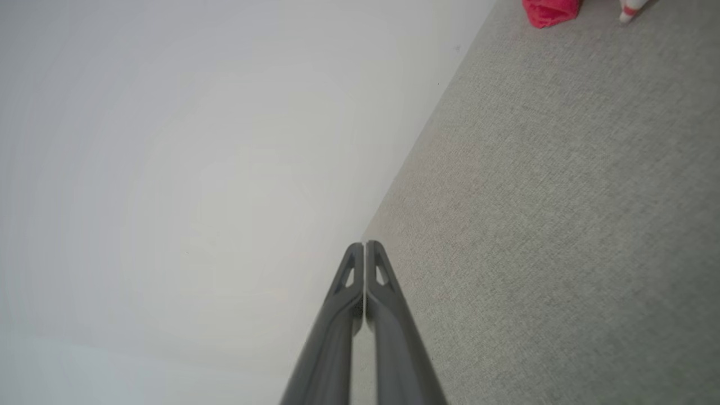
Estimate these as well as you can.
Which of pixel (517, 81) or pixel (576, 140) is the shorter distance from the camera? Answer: pixel (576, 140)
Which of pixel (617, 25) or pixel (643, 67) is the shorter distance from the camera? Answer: pixel (643, 67)
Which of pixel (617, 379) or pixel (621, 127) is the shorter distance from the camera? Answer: pixel (617, 379)
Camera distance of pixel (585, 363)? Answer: 4.9 in
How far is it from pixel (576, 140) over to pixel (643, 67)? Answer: 1.8 in
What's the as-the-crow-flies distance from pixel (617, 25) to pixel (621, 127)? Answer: 2.9 in
